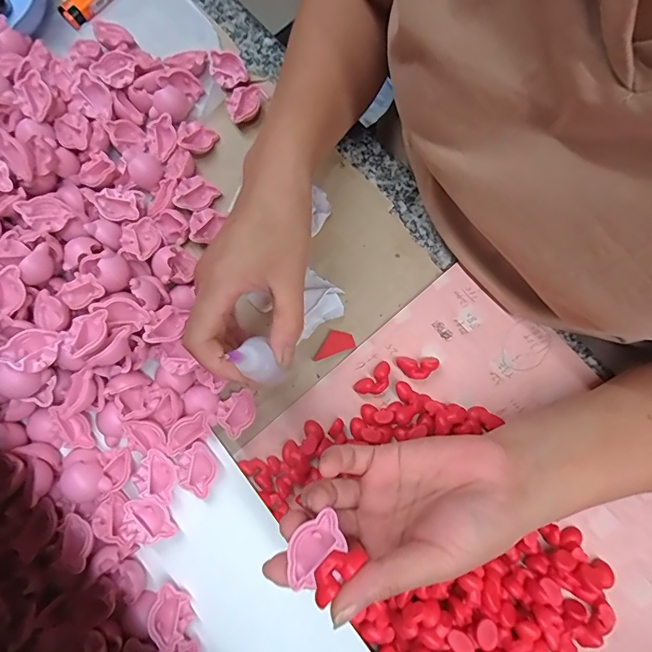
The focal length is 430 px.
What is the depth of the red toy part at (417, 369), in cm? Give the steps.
Edges: (396, 363), (439, 364)
Actual size ≈ 3.3 cm
Size in the image = √((439 - 396)² + (364 - 363)²) = 43 px
Depth = focal length · actual size / size in the image = 430 · 3.3 / 43 = 33.0 cm
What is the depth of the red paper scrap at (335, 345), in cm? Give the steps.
Edges: (314, 357), (355, 342)
Actual size ≈ 3.5 cm
Size in the image = √((355 - 314)² + (357 - 342)²) = 44 px
Depth = focal length · actual size / size in the image = 430 · 3.5 / 44 = 34.2 cm
